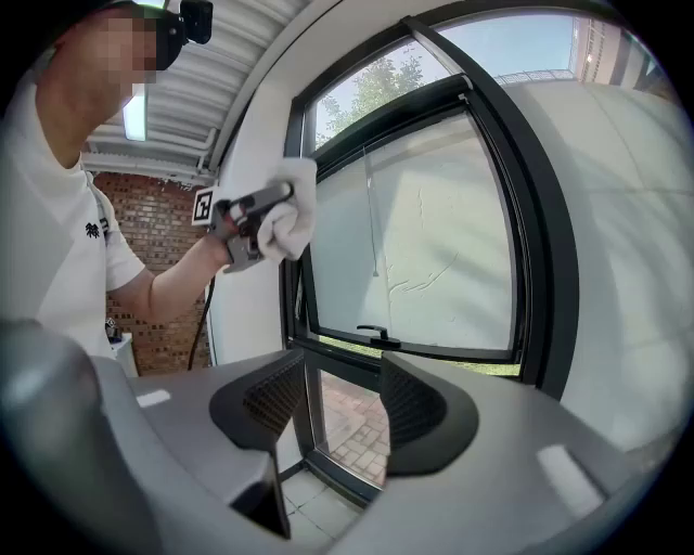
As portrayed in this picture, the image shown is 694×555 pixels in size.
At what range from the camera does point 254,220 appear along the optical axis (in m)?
0.24

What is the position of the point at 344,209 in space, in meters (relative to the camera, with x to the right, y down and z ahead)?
(0.000, -0.261, 0.657)

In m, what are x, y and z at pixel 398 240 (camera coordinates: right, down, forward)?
(0.180, -0.108, 0.524)

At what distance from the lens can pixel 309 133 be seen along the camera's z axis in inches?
34.30

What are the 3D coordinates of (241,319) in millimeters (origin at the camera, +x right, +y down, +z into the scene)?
(-432, 196, 610)

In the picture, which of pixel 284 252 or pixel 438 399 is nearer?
pixel 438 399

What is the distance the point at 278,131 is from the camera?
0.78m

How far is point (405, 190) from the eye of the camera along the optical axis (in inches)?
19.29

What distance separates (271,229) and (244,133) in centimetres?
89.3

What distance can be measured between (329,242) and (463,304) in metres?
0.57

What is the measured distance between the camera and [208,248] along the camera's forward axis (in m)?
0.24

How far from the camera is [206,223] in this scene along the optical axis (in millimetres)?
218

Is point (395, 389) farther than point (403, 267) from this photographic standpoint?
No

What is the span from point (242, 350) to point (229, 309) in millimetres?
186

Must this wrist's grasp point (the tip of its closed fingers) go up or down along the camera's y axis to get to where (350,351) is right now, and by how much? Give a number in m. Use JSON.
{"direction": "down", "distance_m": 0.218}

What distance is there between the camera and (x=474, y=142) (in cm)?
32.9

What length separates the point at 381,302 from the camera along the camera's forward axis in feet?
1.91

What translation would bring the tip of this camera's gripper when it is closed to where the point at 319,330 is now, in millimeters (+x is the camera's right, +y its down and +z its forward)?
(-115, 231, 671)

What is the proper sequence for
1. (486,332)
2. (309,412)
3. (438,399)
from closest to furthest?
(438,399), (486,332), (309,412)

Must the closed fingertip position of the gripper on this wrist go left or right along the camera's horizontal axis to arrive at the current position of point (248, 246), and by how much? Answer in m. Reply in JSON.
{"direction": "left", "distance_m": 0.146}

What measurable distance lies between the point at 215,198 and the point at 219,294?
49.8cm

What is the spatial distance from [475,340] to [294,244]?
53.8cm

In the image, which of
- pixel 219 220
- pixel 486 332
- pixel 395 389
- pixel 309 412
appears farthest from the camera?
pixel 309 412

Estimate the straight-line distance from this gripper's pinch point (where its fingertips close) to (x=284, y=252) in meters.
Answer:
0.18

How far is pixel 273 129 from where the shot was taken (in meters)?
0.76

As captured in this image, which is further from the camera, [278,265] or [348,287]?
[278,265]

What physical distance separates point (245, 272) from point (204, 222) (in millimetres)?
475
